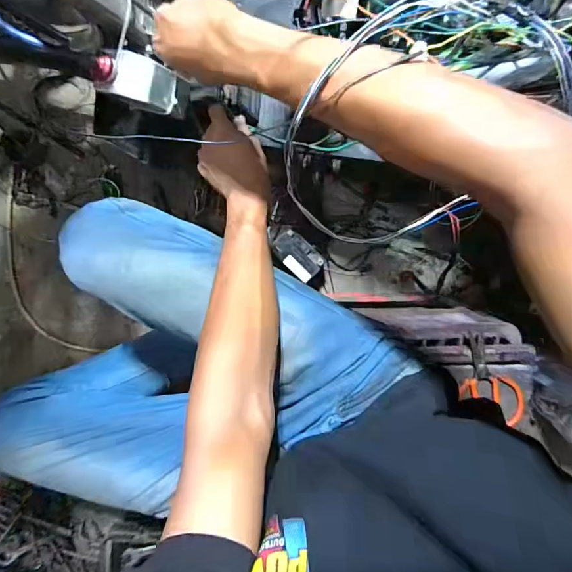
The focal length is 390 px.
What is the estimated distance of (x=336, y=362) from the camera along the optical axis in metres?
0.488

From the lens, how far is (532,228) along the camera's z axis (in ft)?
0.707

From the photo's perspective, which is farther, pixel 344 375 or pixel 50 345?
pixel 50 345

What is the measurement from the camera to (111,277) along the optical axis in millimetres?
429

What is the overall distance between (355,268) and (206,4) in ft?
2.224

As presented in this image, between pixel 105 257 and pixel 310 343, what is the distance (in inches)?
10.02

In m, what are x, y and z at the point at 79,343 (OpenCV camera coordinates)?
(-0.523, 0.143, 1.015)

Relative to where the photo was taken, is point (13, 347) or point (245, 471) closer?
point (245, 471)

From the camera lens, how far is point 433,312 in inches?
32.04

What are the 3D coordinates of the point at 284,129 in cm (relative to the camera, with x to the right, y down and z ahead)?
(-0.3, -24.6, 59.0)

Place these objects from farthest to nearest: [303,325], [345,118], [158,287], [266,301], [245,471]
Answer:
[303,325] > [158,287] > [266,301] > [245,471] > [345,118]

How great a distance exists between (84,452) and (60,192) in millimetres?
605

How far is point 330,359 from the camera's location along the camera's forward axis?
1.596 feet

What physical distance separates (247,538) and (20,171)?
0.932 m

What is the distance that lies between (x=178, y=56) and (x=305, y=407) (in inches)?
16.08

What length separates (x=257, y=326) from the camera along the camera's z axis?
0.380 metres

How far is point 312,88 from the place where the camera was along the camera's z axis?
26.6 centimetres

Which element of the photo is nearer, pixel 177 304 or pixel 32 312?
pixel 177 304

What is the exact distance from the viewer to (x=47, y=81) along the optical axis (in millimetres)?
852

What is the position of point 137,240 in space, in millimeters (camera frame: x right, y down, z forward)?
(-165, -51, 434)

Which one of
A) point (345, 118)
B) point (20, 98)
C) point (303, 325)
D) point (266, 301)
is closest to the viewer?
point (345, 118)

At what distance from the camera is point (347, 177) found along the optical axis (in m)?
0.869

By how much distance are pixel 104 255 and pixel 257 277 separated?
0.171m
